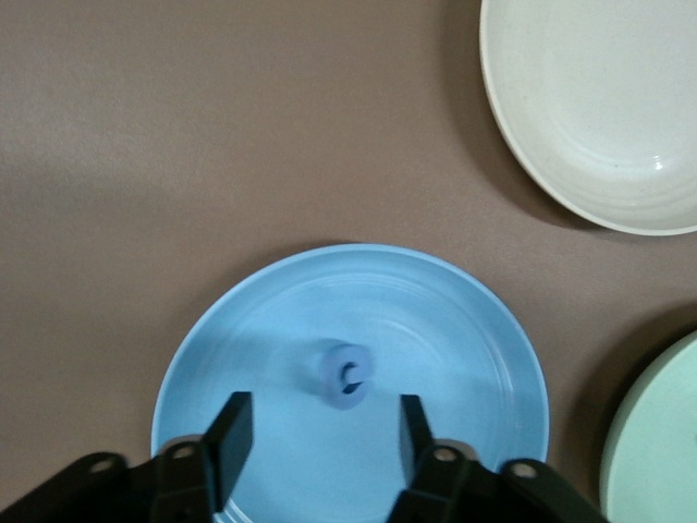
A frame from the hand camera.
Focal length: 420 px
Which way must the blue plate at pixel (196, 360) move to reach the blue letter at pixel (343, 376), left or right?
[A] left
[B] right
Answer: B
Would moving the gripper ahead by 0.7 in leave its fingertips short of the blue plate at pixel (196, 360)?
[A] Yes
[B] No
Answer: A
